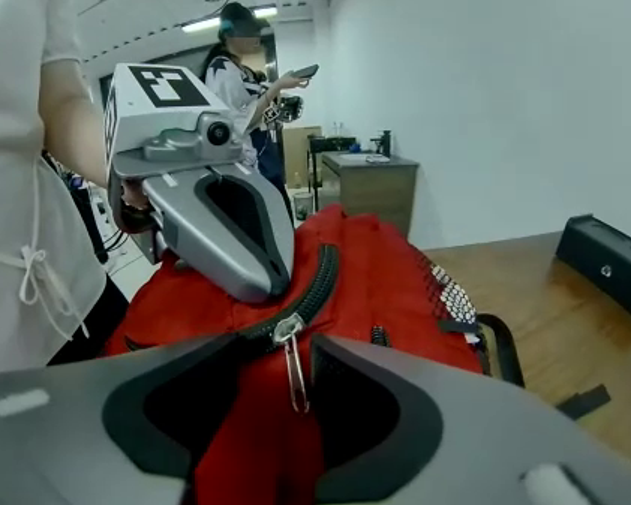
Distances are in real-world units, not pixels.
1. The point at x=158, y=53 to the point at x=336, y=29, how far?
3030 millimeters.
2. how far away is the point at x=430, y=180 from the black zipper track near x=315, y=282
1250 millimeters.
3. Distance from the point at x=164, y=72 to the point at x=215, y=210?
126 millimeters.
